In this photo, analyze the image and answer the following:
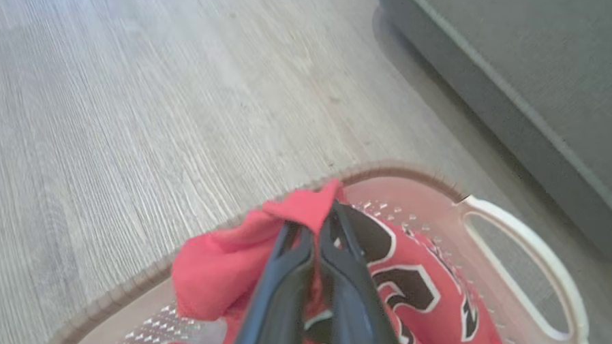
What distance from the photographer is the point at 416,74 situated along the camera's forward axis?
47.5 centimetres

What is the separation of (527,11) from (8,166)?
21.09 inches

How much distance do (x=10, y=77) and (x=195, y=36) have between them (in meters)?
0.227

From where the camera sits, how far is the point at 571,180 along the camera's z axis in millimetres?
305

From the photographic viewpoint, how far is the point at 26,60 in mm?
423

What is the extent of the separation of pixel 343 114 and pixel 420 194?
22.2cm

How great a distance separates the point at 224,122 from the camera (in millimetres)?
414

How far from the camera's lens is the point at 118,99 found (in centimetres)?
41.2

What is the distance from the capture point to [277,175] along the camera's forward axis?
391mm

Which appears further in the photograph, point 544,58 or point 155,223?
point 155,223

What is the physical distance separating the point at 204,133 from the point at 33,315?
0.784 ft

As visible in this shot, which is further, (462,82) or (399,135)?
(399,135)

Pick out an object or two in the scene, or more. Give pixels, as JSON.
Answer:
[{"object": "red jersey", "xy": [300, 208]}, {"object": "basket", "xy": [525, 244]}]

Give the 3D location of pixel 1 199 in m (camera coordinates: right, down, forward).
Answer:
(-0.316, 0.028, 0.351)

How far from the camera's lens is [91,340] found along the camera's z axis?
0.177 metres

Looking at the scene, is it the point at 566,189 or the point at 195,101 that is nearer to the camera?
the point at 566,189

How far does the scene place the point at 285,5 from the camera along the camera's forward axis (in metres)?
0.508

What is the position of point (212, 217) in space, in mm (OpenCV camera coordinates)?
(-100, 48, 363)
